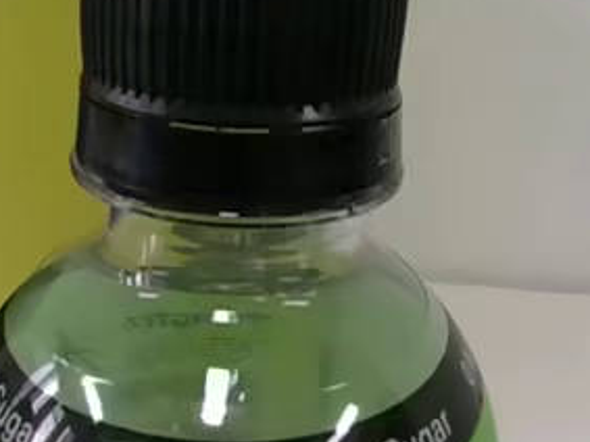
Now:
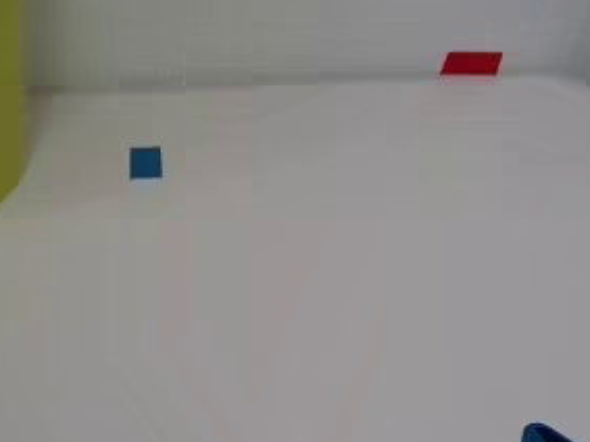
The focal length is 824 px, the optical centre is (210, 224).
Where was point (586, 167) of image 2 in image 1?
out of view
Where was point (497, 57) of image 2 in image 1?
out of view
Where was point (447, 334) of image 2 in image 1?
out of view
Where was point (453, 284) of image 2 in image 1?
out of view
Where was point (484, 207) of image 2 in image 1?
out of view
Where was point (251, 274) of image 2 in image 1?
out of view
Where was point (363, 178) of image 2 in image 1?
out of view
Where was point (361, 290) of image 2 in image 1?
out of view
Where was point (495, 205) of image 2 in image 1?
out of view
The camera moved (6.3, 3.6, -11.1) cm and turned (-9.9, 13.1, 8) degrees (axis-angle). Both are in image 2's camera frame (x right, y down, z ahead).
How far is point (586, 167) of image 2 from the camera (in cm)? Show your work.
Match in image 1: out of view, so can't triangulate
Estimated depth ≈ 49.5 cm
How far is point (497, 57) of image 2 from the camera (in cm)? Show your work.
Match in image 1: out of view, so can't triangulate
Estimated depth ≈ 60.1 cm
